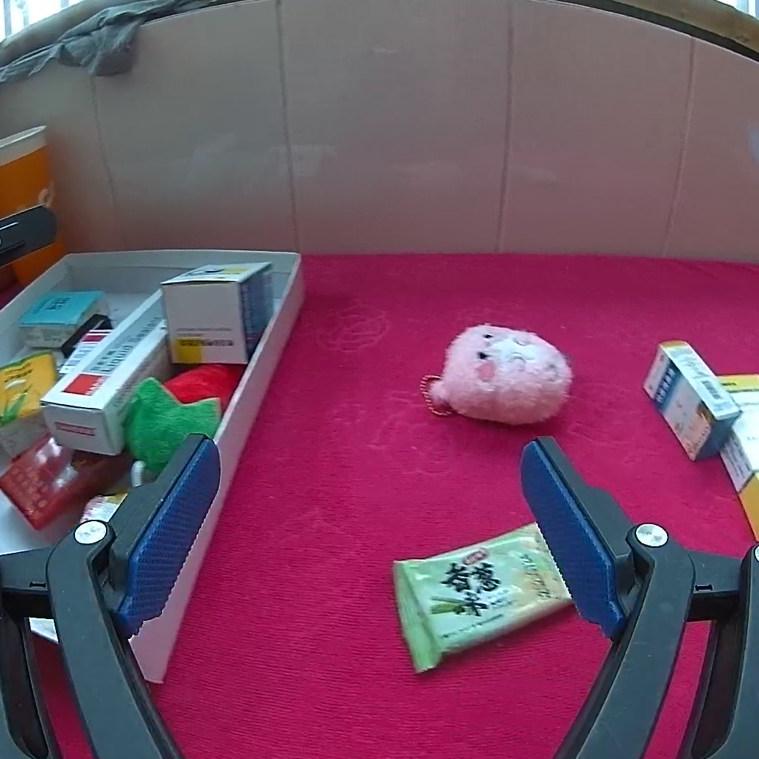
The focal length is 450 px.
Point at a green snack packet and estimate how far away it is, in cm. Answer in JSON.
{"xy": [462, 597], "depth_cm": 15.7}
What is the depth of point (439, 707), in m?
0.13
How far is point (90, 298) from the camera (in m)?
0.32
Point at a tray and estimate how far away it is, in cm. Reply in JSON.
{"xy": [126, 275], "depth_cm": 37.1}
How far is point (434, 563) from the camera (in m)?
0.17
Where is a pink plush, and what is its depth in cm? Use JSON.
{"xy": [503, 375], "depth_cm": 22.8}
